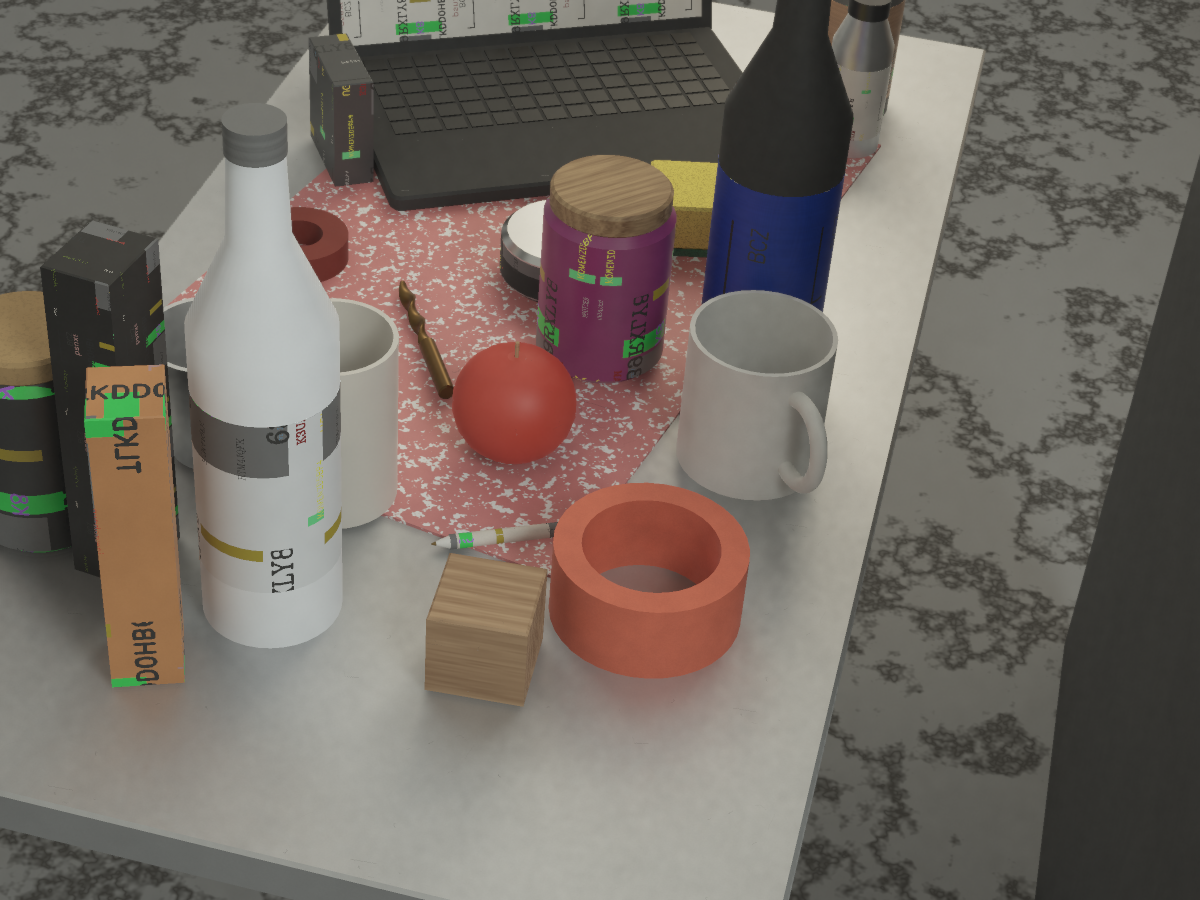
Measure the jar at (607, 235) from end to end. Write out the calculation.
Physical span ≈ 14.1 cm
Edge pixels: (593, 382), (616, 155)
Span in pixels = √((616 - 593)² + (382 - 155)²) = 228 px
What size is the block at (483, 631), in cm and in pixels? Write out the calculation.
Physical span ≈ 7.3 cm
Edge pixels: (473, 697), (495, 560)
Span in pixels = √((495 - 473)² + (697 - 560)²) = 139 px
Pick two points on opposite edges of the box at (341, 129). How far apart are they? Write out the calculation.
Physical span ≈ 10.6 cm
Edge pixels: (341, 34), (341, 185)
Span in pixels = 185 - 34 = 151 px
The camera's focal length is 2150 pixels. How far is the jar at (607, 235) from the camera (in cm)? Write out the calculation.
Distance = focal length · physical span / span in pixels = 2150 · 14.1 / 228 = 133.0 cm
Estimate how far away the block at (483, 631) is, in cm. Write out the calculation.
Distance = focal length · physical span / span in pixels = 2150 · 7.3 / 139 = 112.9 cm
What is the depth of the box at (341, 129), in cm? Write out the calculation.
Distance = focal length · physical span / span in pixels = 2150 · 10.6 / 151 = 150.9 cm
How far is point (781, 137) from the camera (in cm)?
123.1
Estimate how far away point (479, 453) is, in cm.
126.6
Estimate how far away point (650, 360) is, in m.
1.351
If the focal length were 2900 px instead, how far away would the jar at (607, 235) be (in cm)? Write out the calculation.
Distance = focal length · physical span / span in pixels = 2900 · 14.1 / 228 = 179.3 cm
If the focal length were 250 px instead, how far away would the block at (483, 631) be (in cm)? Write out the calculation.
Distance = focal length · physical span / span in pixels = 250 · 7.3 / 139 = 13.1 cm
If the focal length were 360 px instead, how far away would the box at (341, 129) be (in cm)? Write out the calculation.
Distance = focal length · physical span / span in pixels = 360 · 10.6 / 151 = 25.3 cm
